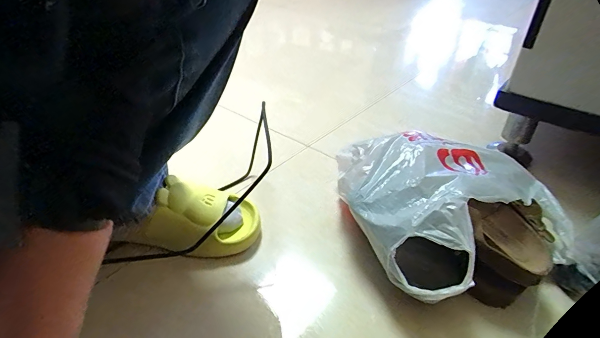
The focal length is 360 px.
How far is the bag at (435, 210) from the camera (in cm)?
45.8
